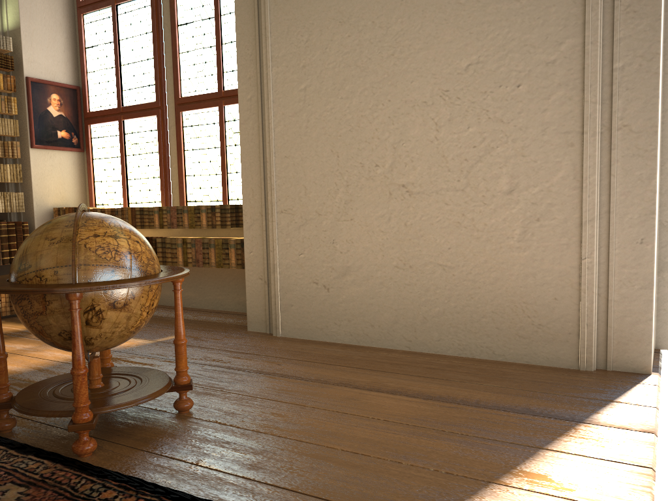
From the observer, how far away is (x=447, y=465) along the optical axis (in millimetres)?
3074

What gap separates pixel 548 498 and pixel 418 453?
75 cm

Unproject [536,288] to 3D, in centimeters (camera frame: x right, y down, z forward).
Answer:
(170, 22, 485)

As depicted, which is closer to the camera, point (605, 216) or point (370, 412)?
point (370, 412)

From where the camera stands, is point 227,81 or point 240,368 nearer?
point 240,368

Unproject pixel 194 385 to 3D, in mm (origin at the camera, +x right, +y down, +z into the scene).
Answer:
(-1106, 979, 4572)

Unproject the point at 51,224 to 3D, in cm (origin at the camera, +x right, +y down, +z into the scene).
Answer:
(-172, -23, 352)

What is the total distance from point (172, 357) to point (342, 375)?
176 centimetres

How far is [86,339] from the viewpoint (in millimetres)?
3472

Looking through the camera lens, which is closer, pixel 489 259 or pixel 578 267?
pixel 578 267

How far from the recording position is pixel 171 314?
25.3 ft

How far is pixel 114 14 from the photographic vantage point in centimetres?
832

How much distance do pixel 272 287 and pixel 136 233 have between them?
8.65 feet

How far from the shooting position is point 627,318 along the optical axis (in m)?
4.61

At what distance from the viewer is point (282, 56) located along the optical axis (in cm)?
589

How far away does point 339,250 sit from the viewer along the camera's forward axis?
18.9 ft

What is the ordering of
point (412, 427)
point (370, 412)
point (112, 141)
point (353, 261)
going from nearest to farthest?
point (412, 427), point (370, 412), point (353, 261), point (112, 141)

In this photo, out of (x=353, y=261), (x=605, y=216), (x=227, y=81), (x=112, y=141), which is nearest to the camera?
(x=605, y=216)

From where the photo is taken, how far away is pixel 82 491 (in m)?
2.83

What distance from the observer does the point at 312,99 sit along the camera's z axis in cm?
576

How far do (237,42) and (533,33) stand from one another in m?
3.14

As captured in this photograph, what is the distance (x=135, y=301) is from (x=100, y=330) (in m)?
0.26

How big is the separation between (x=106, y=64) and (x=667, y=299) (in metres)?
7.96
